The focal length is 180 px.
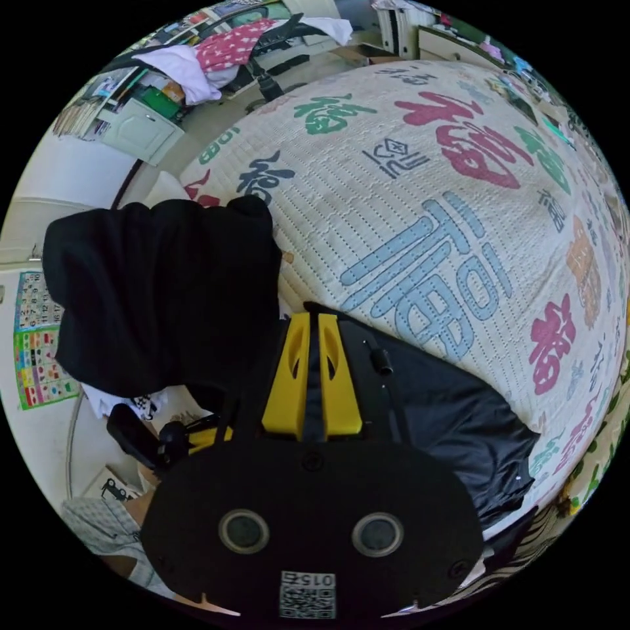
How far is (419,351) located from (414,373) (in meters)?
0.017

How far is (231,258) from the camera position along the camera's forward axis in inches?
4.94

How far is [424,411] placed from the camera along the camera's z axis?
11.6 centimetres

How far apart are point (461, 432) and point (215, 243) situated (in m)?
0.248

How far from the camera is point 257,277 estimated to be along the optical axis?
134 mm

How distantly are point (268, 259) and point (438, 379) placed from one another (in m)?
0.158

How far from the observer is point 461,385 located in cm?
10.7

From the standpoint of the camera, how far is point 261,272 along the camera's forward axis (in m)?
0.135

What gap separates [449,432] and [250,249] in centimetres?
22.0

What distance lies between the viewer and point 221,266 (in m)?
0.124

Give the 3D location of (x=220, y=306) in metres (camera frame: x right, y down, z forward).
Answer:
(-0.072, -0.010, 0.127)

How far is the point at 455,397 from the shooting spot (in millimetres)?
109

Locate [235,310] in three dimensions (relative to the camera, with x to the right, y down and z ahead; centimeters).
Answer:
(-6.0, -0.7, 13.0)

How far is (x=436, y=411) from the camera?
11.3 centimetres

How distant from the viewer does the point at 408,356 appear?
11.8cm

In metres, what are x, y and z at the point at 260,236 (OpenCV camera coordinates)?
(-0.044, -0.065, 0.132)
